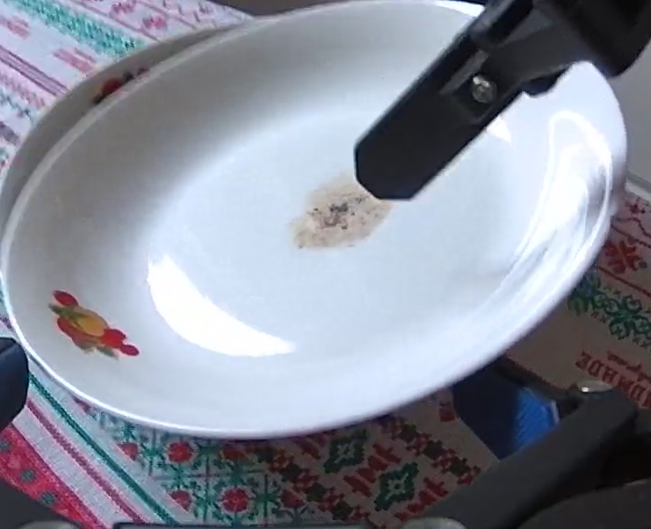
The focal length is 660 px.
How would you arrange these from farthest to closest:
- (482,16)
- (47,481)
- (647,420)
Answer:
(47,481), (482,16), (647,420)

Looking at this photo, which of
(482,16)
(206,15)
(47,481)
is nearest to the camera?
(482,16)

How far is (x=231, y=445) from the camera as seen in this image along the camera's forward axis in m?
0.183

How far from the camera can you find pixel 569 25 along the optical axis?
0.099m

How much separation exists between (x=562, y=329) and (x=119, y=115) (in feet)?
0.539

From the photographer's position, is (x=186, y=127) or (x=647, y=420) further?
(x=186, y=127)

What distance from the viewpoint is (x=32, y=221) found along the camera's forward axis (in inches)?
6.83

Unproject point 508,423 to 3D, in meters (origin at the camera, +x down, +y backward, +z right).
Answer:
(0.029, -0.115, 0.034)

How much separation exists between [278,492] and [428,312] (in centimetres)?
6.5

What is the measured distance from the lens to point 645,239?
0.756ft

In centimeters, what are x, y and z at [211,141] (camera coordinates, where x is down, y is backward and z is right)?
(-4.0, -21.0, -3.7)

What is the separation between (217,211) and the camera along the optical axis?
7.49 inches

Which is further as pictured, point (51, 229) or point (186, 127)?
point (186, 127)

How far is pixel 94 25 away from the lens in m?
0.330

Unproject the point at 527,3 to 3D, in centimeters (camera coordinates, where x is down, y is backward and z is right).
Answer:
(-5.0, -11.9, 4.2)

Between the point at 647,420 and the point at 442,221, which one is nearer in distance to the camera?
the point at 647,420

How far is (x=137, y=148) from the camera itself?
0.664 ft

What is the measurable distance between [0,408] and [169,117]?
0.405 ft

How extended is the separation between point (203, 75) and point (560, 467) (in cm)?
18.5

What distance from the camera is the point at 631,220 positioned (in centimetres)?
23.7

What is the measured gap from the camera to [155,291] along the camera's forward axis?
17.3cm

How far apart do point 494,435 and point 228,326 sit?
0.074 metres
